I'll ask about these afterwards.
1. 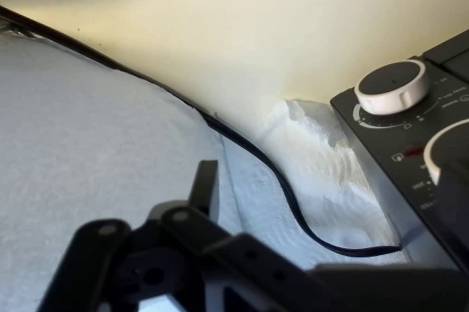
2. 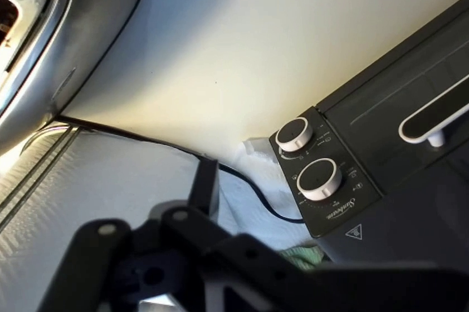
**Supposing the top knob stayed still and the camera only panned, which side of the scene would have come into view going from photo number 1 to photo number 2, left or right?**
right

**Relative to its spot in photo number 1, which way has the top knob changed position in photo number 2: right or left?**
left

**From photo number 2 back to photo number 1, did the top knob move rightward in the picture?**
yes

